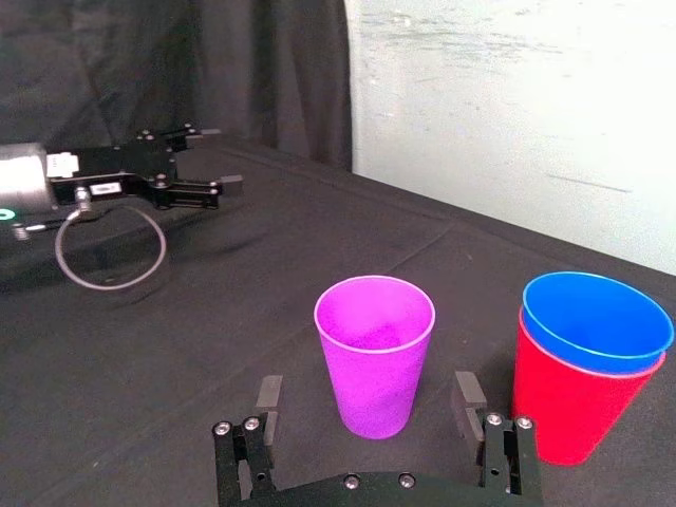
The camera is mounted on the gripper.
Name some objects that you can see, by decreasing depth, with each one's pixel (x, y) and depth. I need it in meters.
1. purple cup: [375, 331]; 0.264 m
2. blue cup: [592, 322]; 0.229 m
3. red cup: [573, 408]; 0.196 m

